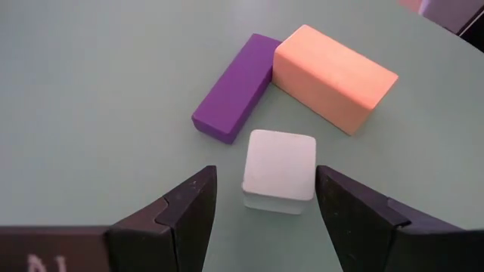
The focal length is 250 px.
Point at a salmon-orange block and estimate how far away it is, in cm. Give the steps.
Pixel: (337, 75)
Edges: (281, 44), (375, 106)
Apparent span = √((375 - 281)² + (106 - 44)²) = 113 px
Real span ≈ 5.8 cm
Depth = focal length × real span / apparent span = 250 × 5.8 / 113 = 12.8 cm
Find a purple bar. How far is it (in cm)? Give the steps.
Pixel: (235, 86)
Edges: (222, 75), (259, 98)
Apparent span = √((259 - 222)² + (98 - 75)²) = 44 px
Real span ≈ 2.6 cm
Depth = focal length × real span / apparent span = 250 × 2.6 / 44 = 14.8 cm
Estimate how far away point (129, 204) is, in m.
0.127
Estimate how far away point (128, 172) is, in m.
0.134
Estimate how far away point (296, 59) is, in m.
0.129
